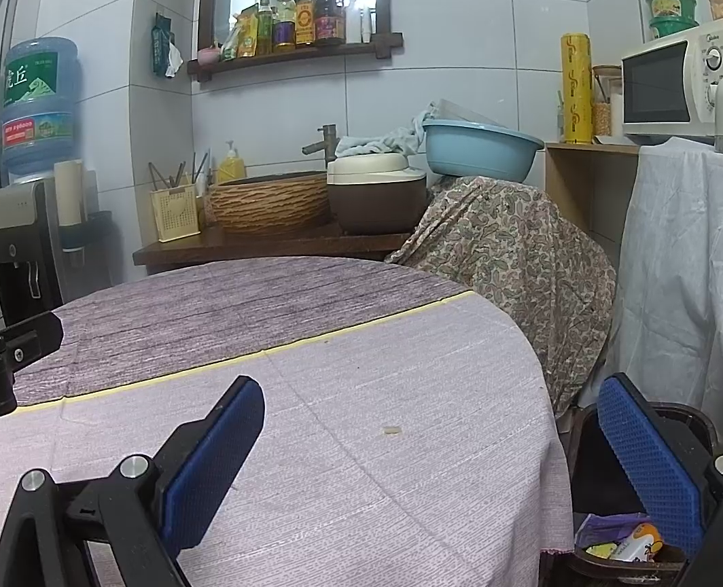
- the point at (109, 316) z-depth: 577 millimeters
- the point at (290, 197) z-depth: 1033 millimeters
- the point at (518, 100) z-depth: 1242 millimeters
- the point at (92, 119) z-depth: 998 millimeters
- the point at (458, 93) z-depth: 1257 millimeters
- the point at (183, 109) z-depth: 1290 millimeters
